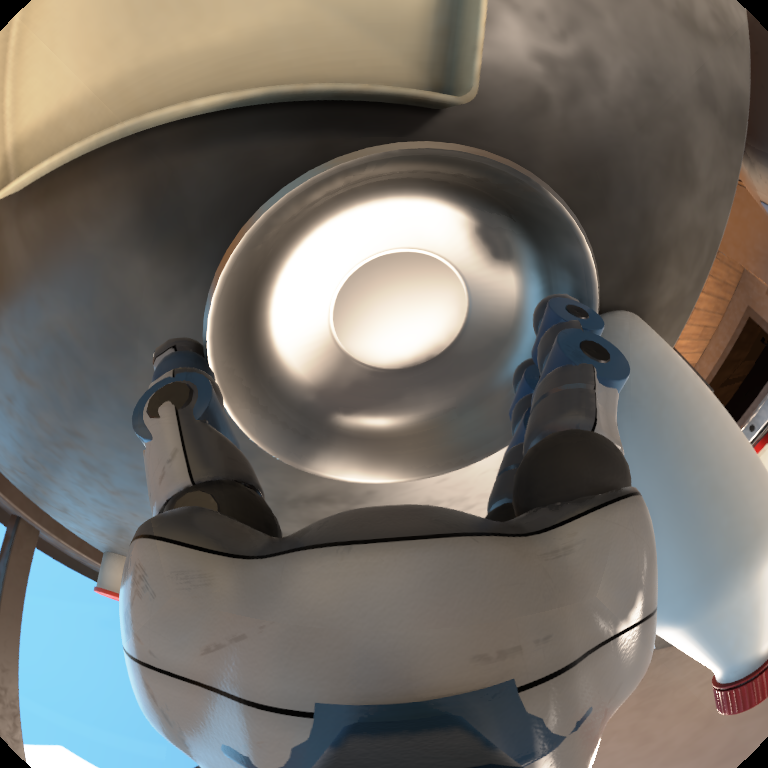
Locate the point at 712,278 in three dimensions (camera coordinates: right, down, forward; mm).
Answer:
(2314, -743, 1245)

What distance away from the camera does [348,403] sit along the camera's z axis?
0.171 meters

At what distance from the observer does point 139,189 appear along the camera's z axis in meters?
0.087

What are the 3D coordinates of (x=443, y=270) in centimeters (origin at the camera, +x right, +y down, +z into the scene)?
(2.7, -5.1, 13.4)

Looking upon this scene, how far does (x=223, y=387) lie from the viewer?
0.108 metres

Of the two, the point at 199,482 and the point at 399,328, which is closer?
the point at 199,482

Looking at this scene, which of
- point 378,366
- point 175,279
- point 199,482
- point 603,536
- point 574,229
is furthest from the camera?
point 378,366

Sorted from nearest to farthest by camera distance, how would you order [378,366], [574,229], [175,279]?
[574,229]
[175,279]
[378,366]

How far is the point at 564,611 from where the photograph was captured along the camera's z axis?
27mm

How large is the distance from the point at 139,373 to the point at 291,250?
0.424ft

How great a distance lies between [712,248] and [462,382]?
255 mm

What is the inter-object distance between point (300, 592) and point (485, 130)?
155 millimetres

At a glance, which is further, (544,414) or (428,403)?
(428,403)

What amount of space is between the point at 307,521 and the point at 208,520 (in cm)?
29.9

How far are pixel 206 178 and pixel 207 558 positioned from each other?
0.132 meters

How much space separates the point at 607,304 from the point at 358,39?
0.203m

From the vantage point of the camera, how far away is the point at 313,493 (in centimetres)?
26.7

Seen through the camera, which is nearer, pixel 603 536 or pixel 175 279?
pixel 603 536

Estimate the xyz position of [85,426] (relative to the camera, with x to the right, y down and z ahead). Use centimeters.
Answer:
(-24.0, 3.4, 17.0)

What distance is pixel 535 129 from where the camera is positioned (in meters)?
0.095

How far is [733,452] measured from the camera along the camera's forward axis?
8.0 cm

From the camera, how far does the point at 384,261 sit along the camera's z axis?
0.128 meters

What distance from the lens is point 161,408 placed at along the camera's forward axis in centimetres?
6.8
